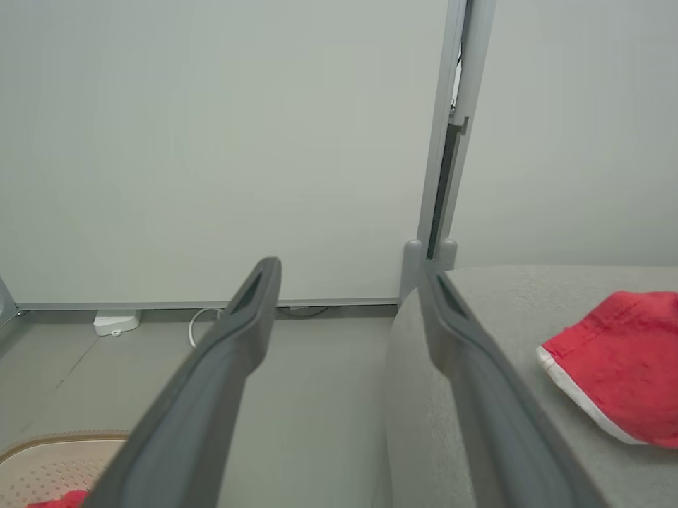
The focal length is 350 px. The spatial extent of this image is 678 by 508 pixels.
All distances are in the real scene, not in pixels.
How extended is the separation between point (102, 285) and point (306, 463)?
1.966ft

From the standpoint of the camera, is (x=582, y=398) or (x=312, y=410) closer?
(x=582, y=398)

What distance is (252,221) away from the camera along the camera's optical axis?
0.72 metres

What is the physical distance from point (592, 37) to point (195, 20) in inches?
25.76

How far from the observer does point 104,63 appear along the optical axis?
56.4cm

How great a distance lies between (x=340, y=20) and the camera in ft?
1.77

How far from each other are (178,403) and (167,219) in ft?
2.39

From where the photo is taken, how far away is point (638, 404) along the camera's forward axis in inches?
8.50

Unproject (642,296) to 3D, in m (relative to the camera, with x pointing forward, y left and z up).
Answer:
(0.256, -0.240, -0.034)

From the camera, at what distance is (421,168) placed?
67.1 centimetres

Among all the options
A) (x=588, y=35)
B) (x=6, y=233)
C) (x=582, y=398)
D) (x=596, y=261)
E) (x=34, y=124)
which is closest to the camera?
(x=582, y=398)

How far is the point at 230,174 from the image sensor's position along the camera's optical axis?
0.67m

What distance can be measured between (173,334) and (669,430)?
0.89 meters

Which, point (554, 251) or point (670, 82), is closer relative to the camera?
point (670, 82)

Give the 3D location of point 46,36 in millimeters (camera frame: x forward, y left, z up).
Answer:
(540, 471, 351)

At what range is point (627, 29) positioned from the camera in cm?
53.3

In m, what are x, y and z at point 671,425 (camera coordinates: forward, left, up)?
(0.201, -0.213, -0.110)

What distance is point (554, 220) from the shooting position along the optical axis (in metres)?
0.73

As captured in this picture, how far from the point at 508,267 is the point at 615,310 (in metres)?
0.22

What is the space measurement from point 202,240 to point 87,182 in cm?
23.4

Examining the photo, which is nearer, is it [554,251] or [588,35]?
[588,35]

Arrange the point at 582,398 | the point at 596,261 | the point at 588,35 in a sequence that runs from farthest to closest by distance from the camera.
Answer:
the point at 596,261, the point at 588,35, the point at 582,398

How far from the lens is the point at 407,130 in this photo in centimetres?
63.3
